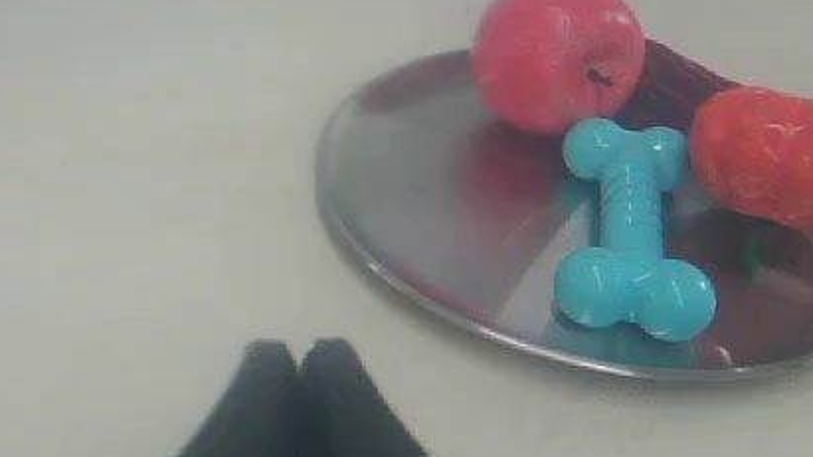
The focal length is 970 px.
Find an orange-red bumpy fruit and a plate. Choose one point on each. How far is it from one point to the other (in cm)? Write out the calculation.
Orange-red bumpy fruit: at (798, 163), depth ≈ 38.1 cm
Plate: at (459, 208), depth ≈ 42.4 cm
Difference across the image ≈ 12.5 cm
Depth difference = 42.4 − 38.1 = 4.3 cm
Straight-line distance = √(difference across the image² + depth difference²) = √(12.5² + 4.3²) = 13.2 cm
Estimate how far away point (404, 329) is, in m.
0.365
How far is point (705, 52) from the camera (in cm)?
57.6
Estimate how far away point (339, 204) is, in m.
0.416
